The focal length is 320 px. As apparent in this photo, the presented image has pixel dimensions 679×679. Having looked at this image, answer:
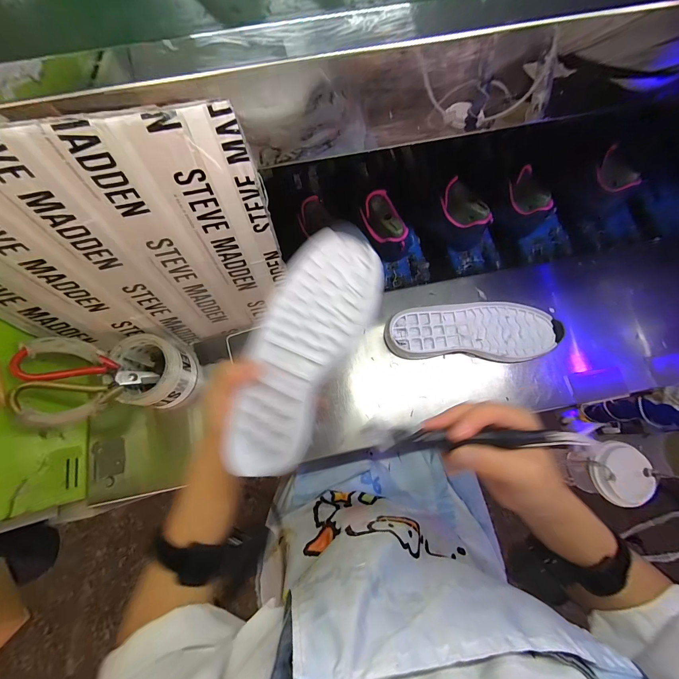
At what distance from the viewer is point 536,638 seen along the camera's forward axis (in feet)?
0.680

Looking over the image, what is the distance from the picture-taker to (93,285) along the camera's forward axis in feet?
1.194

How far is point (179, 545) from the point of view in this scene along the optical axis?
11.77 inches

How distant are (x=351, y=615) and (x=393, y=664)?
0.046 meters

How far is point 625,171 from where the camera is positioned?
549 mm

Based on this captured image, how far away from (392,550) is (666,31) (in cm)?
104.4

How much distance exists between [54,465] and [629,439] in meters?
0.891

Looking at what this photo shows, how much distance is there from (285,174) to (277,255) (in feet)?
1.000

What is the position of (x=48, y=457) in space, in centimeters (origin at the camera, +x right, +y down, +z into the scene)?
(-38.0, 15.4, 41.3)

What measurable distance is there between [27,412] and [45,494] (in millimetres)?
130

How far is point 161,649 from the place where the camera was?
0.267 meters

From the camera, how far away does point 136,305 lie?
16.04 inches

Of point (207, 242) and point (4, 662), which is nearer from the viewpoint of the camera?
point (207, 242)

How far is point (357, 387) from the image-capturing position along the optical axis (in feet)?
1.638

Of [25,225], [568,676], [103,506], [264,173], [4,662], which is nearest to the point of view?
[568,676]

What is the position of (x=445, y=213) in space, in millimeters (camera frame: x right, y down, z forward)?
(189, -224, 562)

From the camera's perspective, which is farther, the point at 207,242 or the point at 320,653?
the point at 207,242

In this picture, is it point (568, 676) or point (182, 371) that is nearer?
point (568, 676)

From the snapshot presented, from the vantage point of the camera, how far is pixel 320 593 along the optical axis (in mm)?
258

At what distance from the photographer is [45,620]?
1063 mm

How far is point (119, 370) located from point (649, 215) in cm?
102.0

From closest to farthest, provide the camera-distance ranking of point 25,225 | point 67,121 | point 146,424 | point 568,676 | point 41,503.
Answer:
point 568,676
point 67,121
point 25,225
point 41,503
point 146,424

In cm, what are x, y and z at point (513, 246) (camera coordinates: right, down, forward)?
(33.0, -17.6, 60.0)
